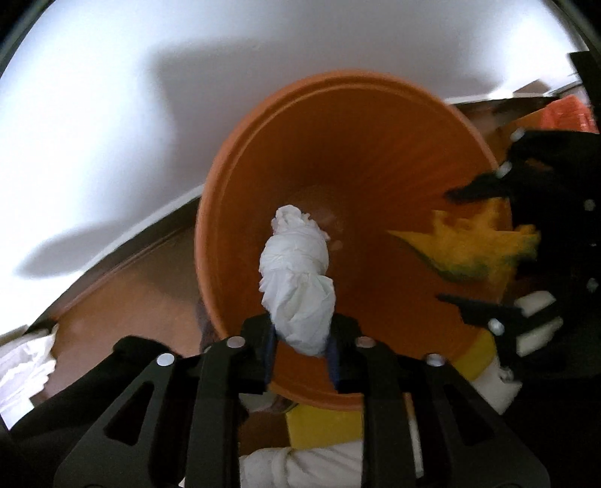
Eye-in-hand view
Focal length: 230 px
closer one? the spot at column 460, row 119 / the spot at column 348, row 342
the spot at column 348, row 342
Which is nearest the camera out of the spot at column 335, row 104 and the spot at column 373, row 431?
Closer: the spot at column 373, row 431
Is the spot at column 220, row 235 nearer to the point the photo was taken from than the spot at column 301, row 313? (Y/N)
N.
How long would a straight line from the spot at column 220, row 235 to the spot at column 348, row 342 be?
I get 11.7 centimetres.
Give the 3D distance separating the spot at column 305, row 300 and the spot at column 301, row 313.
Around 0.6 centimetres, point to point.
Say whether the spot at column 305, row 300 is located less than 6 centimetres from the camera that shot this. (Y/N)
N.
